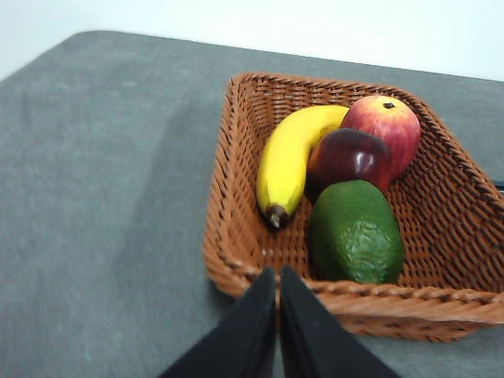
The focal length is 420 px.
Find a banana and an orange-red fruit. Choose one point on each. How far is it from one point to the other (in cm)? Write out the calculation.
Banana: at (290, 155), depth ≈ 32.6 cm
Orange-red fruit: at (382, 123), depth ≈ 34.4 cm
Gap in the image plane ≈ 8.1 cm
Depth gap = 34.4 - 32.6 = 1.8 cm
Total distance = sqrt(gap in the image plane^2 + depth gap^2) = sqrt(8.1^2 + 1.8^2) = 8.3 cm
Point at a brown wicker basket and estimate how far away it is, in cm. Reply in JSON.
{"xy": [244, 243], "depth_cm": 26.1}
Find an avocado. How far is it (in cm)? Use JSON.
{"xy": [355, 234], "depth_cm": 24.3}
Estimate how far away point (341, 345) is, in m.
0.080
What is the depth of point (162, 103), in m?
0.493
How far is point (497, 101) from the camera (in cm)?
66.0
